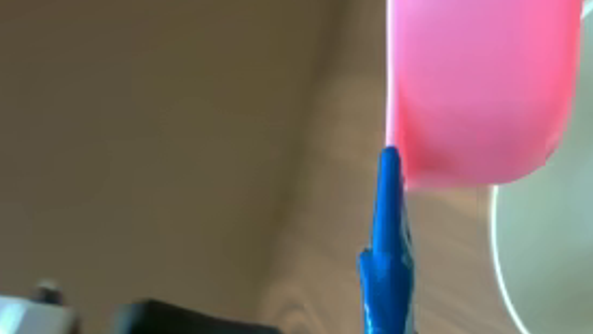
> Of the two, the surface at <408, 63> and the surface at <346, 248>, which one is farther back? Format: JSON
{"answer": "surface at <346, 248>"}
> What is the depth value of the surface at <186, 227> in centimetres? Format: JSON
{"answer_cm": 101}
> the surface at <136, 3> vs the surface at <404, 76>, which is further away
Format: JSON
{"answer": "surface at <136, 3>"}
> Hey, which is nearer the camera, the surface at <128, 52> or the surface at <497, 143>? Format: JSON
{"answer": "surface at <497, 143>"}
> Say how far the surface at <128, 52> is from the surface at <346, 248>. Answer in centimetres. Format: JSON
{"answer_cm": 39}
